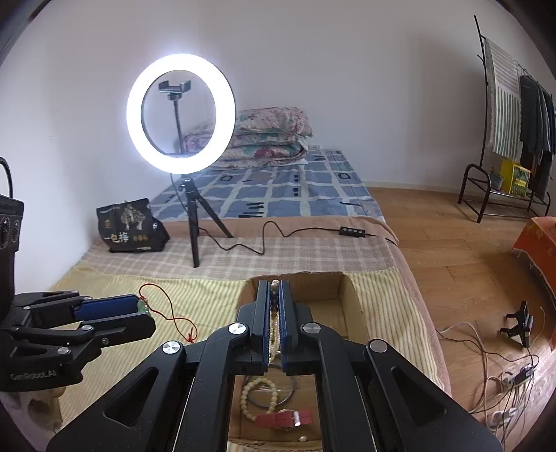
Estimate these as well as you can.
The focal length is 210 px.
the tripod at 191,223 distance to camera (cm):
47.2
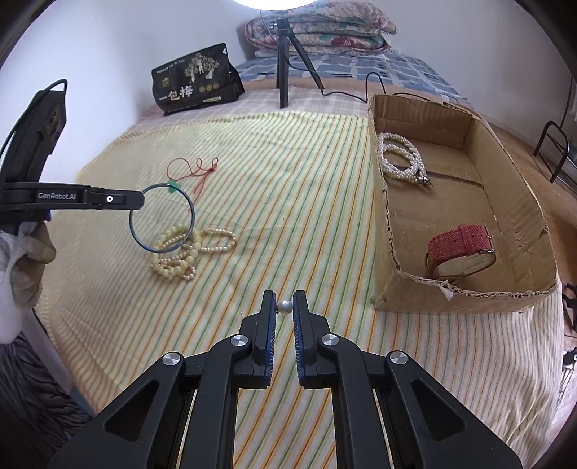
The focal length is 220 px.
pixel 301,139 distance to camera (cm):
28.3
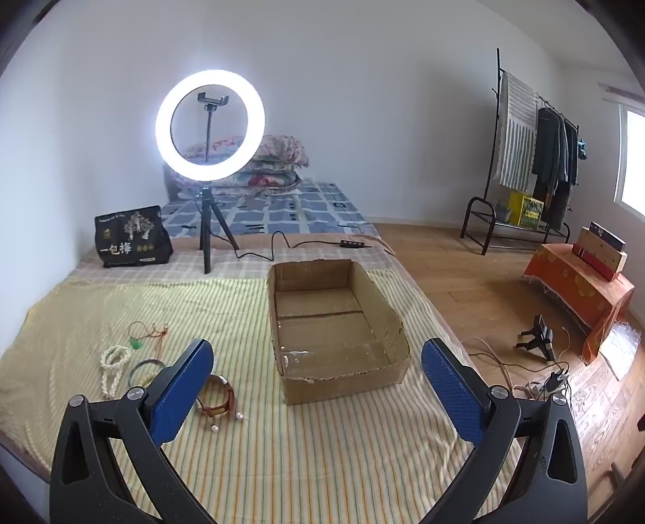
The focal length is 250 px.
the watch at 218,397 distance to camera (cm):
27.5
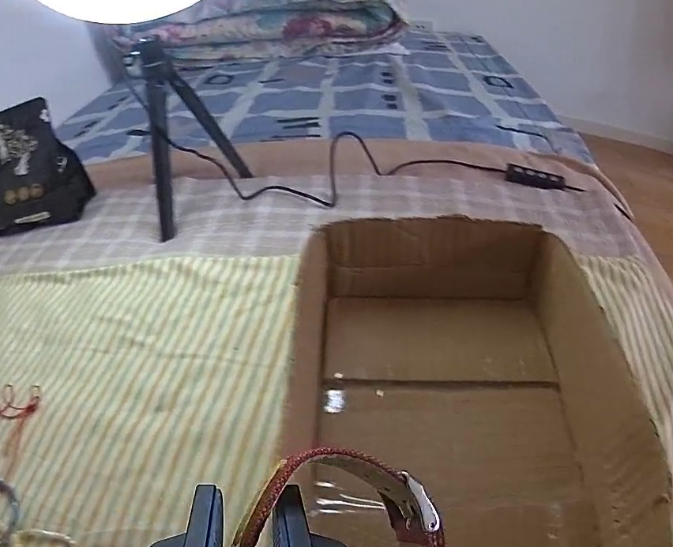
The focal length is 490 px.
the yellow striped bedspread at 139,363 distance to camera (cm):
31.5
